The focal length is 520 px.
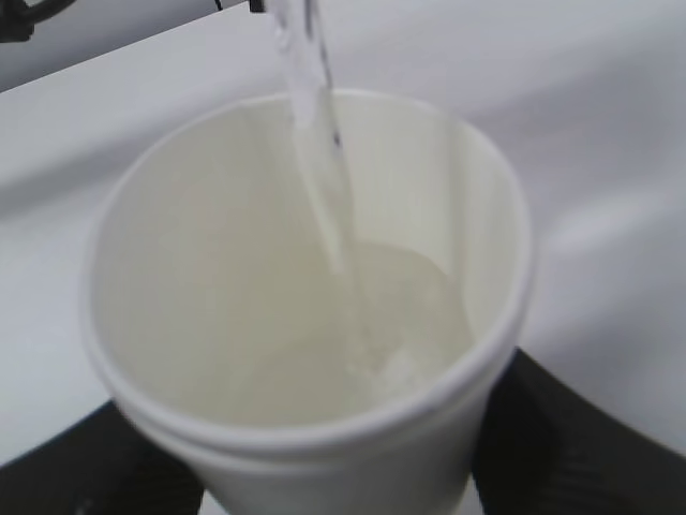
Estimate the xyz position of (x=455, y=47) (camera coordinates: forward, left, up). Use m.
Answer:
(0.416, -0.086, 0.150)

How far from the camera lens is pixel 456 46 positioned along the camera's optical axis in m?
0.417

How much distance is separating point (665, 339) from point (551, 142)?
0.138 metres

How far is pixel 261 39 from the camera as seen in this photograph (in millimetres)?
543

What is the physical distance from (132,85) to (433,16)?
309 mm

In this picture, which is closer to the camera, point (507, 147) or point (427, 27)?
point (507, 147)

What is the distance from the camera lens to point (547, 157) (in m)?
0.289

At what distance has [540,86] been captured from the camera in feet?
1.129

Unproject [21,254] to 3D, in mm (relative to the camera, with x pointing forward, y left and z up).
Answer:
(354, 216, -11)

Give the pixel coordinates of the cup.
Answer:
(214, 269)

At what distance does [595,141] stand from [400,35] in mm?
230

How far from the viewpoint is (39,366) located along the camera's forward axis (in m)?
0.269

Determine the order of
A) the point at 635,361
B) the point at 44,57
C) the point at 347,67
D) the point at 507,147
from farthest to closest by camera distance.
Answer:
the point at 44,57, the point at 347,67, the point at 507,147, the point at 635,361

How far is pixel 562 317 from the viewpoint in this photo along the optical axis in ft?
0.698

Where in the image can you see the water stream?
[321, 171]

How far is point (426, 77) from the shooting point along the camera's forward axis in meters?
0.393

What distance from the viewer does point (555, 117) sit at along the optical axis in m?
0.315

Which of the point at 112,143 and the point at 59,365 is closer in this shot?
the point at 59,365

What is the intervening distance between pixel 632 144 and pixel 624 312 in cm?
11.5
